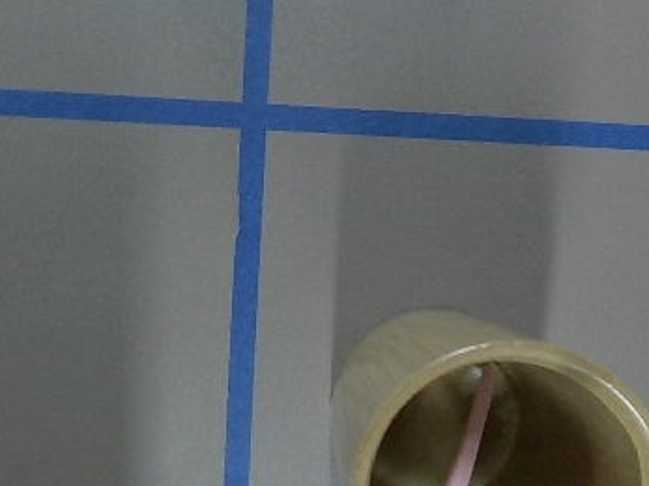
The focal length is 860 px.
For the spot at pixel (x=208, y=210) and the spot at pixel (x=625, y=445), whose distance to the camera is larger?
the spot at pixel (x=208, y=210)
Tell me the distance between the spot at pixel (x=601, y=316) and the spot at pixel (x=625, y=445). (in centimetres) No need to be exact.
12 cm
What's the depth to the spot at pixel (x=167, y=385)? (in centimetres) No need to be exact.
33 cm
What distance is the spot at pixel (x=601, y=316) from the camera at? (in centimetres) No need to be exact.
34 cm
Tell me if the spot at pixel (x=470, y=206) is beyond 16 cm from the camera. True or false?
true
